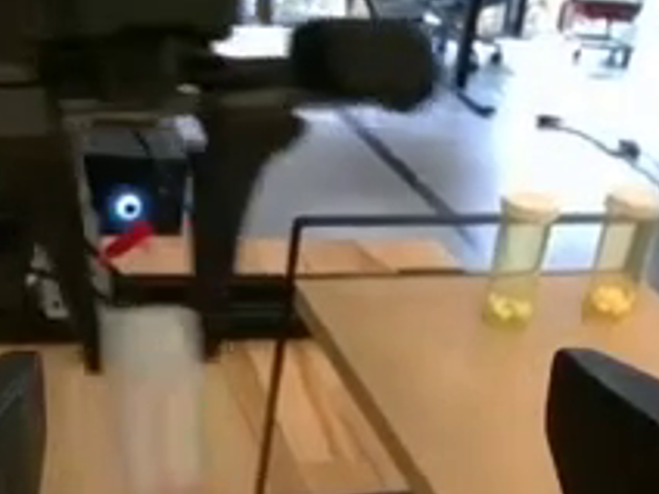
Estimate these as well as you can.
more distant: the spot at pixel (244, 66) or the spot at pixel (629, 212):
the spot at pixel (629, 212)
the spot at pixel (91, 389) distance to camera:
65 centimeters
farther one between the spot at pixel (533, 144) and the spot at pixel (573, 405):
the spot at pixel (533, 144)
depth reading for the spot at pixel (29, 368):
10 centimeters
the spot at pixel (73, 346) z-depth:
70 centimeters
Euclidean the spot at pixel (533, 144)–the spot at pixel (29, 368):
403 centimeters
